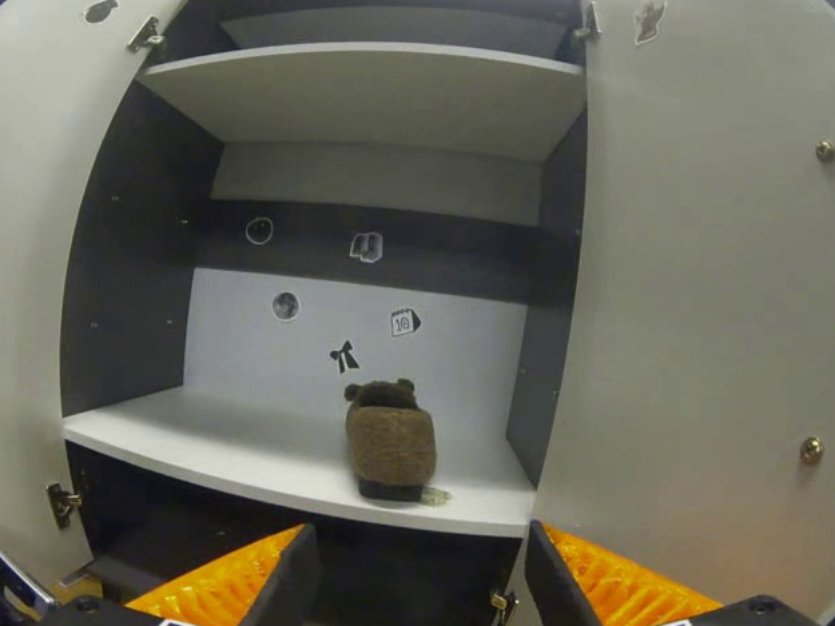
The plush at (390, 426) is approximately 6.9 centimetres in width.
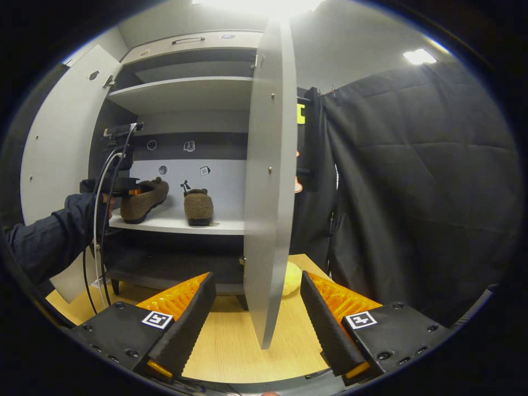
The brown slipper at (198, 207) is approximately 7.4 centimetres in width.
